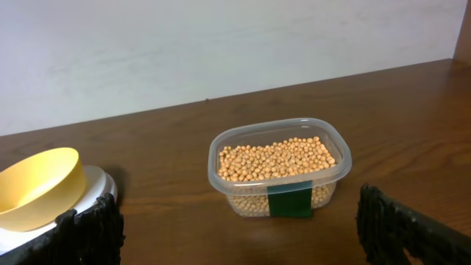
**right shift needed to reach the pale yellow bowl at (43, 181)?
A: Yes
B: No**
B: No

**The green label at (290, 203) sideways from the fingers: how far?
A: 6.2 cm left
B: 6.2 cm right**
B: 6.2 cm right

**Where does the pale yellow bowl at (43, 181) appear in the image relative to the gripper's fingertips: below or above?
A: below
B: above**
B: above

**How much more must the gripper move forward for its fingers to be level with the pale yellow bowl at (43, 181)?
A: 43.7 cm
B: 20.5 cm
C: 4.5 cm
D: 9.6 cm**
B: 20.5 cm

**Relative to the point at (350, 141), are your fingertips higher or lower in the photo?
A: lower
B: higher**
A: lower

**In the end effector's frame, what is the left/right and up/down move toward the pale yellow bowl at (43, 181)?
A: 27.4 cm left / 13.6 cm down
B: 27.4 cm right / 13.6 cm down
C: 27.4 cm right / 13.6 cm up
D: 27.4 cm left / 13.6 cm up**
A: 27.4 cm left / 13.6 cm down

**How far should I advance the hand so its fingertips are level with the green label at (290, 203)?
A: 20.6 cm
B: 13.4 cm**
B: 13.4 cm

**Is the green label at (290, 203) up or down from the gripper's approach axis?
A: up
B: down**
B: down

